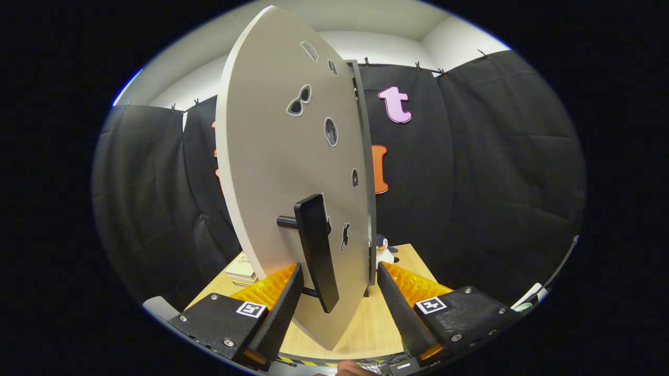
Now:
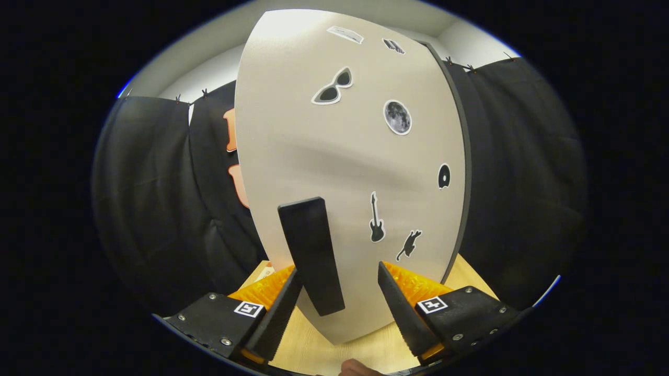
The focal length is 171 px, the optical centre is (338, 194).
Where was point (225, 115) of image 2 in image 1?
[213, 124]
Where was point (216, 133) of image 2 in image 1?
[205, 139]
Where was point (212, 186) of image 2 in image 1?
[204, 190]
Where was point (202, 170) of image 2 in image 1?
[195, 175]
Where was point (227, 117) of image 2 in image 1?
[214, 126]
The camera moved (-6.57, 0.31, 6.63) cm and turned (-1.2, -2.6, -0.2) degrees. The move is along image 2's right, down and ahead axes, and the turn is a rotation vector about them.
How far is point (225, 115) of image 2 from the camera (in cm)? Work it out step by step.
Same point in image 1: (213, 124)
Lens distortion: too large to triangulate
Estimated depth ~ 79.0 cm
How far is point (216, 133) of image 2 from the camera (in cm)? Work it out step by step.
Same point in image 1: (205, 139)
Lens distortion: too large to triangulate
Estimated depth ~ 82.0 cm
